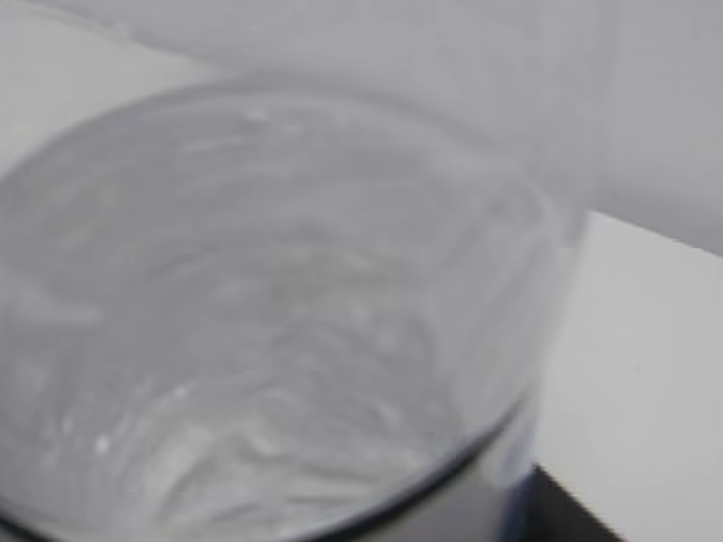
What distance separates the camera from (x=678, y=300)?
333 millimetres

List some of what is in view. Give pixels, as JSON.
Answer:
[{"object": "bottle", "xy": [235, 455]}, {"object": "water", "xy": [216, 321]}]

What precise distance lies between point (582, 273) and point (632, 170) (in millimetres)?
69

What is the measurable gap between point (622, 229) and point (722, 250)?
0.145 ft

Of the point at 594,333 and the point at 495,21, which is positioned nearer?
the point at 594,333

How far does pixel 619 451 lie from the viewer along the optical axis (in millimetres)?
262

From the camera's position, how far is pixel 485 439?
0.245m

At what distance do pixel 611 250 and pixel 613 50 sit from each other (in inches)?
3.00

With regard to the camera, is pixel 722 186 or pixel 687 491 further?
pixel 722 186

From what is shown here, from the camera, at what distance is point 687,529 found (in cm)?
24.3

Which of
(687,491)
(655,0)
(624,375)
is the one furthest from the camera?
(655,0)

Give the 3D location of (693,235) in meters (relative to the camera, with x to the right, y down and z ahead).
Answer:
(0.130, -0.013, 0.384)

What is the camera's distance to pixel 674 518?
24.6 centimetres

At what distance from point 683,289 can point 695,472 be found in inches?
3.72

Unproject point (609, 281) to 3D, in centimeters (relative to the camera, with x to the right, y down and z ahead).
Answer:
(8.5, 0.4, 33.5)

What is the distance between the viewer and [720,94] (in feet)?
1.177

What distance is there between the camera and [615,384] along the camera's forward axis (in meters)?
0.287

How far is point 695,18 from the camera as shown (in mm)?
352
